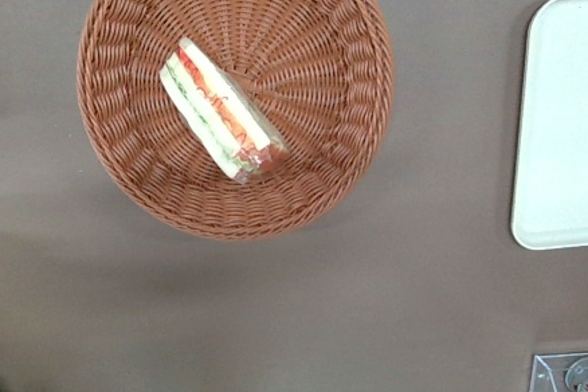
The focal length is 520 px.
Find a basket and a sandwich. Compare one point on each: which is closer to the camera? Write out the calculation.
Basket: pixel (133, 147), depth ≈ 52.9 cm
Sandwich: pixel (222, 110), depth ≈ 44.8 cm
Depths: 44.8 < 52.9
Closer: sandwich
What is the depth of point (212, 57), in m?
0.507
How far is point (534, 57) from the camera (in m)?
0.520
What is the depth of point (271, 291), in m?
0.616
